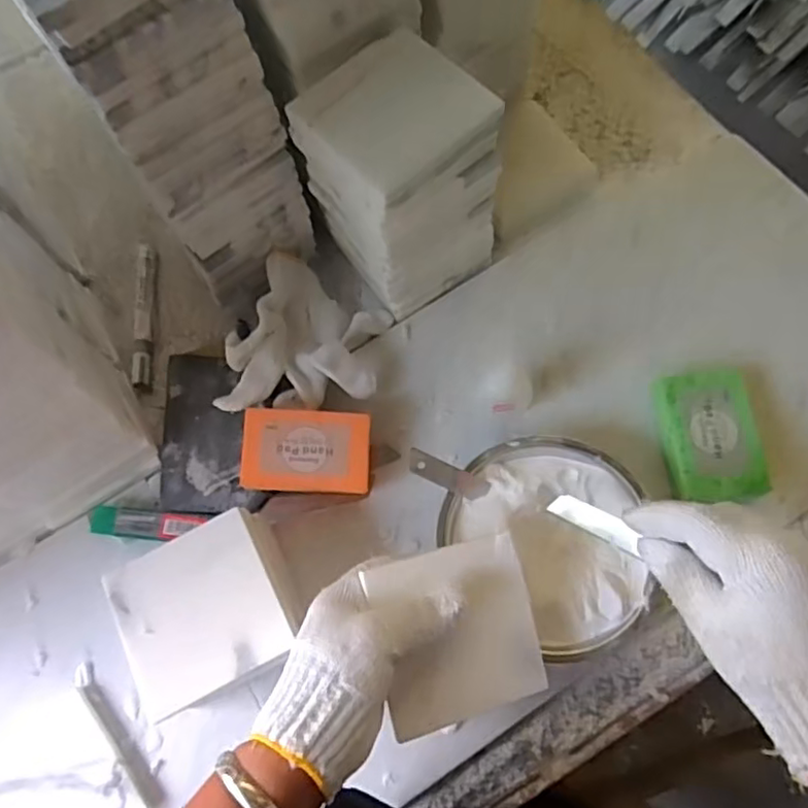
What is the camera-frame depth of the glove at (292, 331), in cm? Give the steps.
Edge pixels: (230, 332), (383, 331)
Actual span parallel to the image plane ~ 12.6 cm
Span in the image = sqrt((383 - 230)**2 + (332 - 331)**2) = 153 px
Focal length ~ 650 px
Distance = focal length * actual span / span in the image = 650 * 12.6 / 153 = 53.5 cm
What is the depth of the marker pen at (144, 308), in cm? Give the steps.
Edge pixels: (147, 244), (141, 391)
Actual span parallel to the image plane ~ 13.4 cm
Span in the image = sqrt((147 - 141)**2 + (391 - 244)**2) = 147 px
Distance = focal length * actual span / span in the image = 650 * 13.4 / 147 = 59.3 cm
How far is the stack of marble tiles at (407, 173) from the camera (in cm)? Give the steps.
Edge pixels: (345, 61), (478, 272)
Actual span parallel to the image plane ~ 18.9 cm
Span in the image = sqrt((478 - 345)**2 + (272 - 61)**2) = 249 px
Distance = focal length * actual span / span in the image = 650 * 18.9 / 249 = 49.3 cm
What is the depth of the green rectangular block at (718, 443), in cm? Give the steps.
Edge pixels: (695, 369), (726, 501)
Actual span parallel to the image plane ~ 10.1 cm
Span in the image = sqrt((726 - 695)**2 + (501 - 369)**2) = 136 px
Distance = focal length * actual span / span in the image = 650 * 10.1 / 136 = 48.3 cm
